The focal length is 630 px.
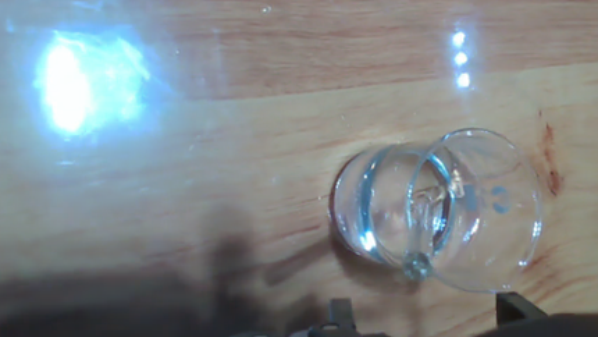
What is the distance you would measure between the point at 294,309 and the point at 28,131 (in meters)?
0.18

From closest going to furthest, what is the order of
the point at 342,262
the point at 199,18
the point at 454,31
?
the point at 199,18 < the point at 342,262 < the point at 454,31

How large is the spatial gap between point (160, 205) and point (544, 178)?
0.27m

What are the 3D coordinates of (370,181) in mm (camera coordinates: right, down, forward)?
(41, 8, 357)

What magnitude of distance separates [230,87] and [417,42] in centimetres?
13.2

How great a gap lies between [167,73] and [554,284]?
12.08 inches

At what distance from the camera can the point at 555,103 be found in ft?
1.48

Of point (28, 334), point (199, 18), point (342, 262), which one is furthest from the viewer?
point (342, 262)

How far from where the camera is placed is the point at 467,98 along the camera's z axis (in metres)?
0.43

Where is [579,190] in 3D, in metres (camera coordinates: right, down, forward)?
(0.206, 0.016, 0.459)

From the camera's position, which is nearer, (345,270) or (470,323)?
(345,270)

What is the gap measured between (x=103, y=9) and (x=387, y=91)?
17.8 cm

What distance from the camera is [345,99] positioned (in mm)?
396

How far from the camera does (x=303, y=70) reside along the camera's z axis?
387 mm

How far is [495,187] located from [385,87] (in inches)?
3.70

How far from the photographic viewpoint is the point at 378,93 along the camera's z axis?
0.40 metres

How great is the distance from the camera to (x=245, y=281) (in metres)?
0.37

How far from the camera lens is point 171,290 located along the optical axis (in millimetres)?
358

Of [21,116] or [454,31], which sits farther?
[454,31]

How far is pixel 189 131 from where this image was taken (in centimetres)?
36.2

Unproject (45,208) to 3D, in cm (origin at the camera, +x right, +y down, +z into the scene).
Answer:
(-13.3, 2.1, 33.6)

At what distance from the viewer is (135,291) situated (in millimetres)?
351

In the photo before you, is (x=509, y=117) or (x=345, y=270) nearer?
(x=345, y=270)
